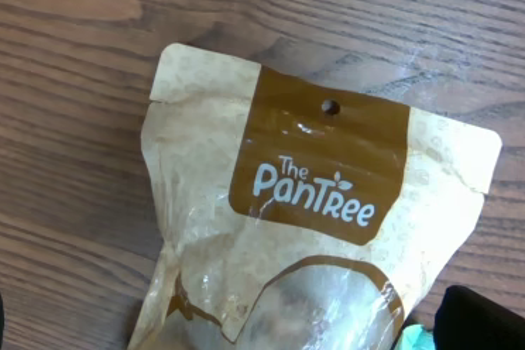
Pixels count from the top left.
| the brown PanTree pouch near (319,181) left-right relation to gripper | right |
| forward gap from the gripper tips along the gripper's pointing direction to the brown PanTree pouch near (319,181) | 0.087 metres |
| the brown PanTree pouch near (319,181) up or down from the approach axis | down |
